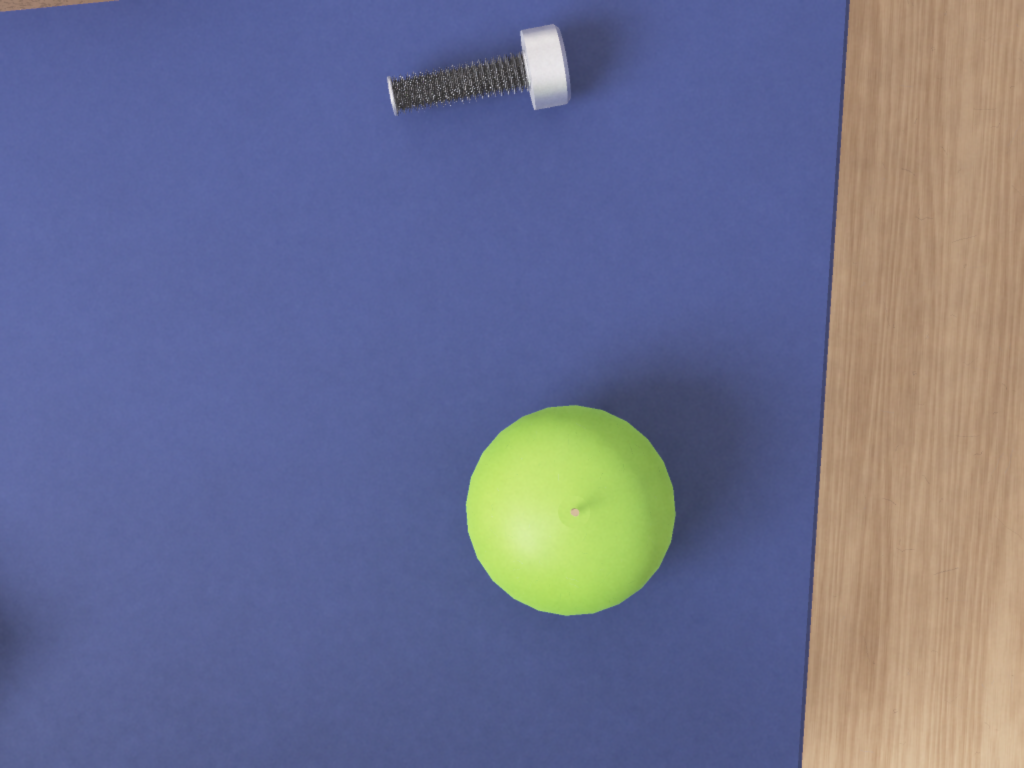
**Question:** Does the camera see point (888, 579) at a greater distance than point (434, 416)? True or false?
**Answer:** true

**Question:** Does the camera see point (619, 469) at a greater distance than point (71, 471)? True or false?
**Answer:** false

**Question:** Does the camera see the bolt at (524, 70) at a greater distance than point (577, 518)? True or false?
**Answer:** true

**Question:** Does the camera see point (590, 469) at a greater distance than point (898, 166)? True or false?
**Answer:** false

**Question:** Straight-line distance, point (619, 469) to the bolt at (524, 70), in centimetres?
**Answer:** 16.2 cm or so.

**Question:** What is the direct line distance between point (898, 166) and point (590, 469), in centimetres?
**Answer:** It's about 88.5 cm.

